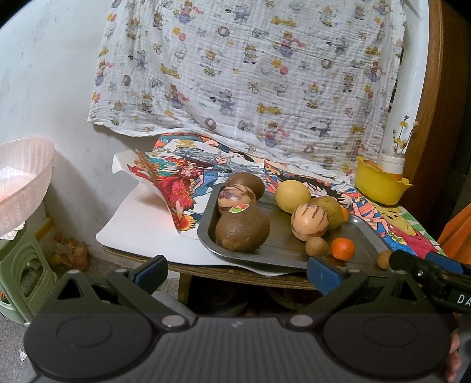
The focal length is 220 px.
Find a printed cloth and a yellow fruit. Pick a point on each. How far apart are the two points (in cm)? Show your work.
Printed cloth: at (247, 70), depth ≈ 52.8 cm
Yellow fruit: at (293, 192), depth ≈ 34.1 cm
Offset across the image ≈ 36.0 cm
Depth offset = 52.8 - 34.1 = 18.7 cm
Straight-line distance = sqrt(offset across the image^2 + depth offset^2) = sqrt(36.0^2 + 18.7^2) = 40.6 cm
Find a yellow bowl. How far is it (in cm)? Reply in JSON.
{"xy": [379, 184], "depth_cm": 53.5}
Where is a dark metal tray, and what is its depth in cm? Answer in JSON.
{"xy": [282, 250], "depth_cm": 26.0}
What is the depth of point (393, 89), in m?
0.54
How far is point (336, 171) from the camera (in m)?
0.69
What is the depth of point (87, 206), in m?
0.75
